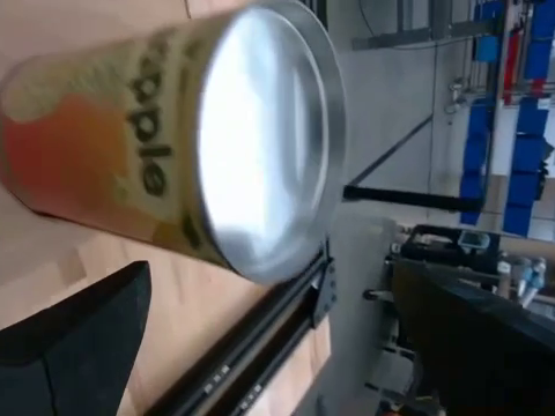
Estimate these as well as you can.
Up or down in the image to point at the can?
up
For the next grasp on the can, shift left or shift right?
left
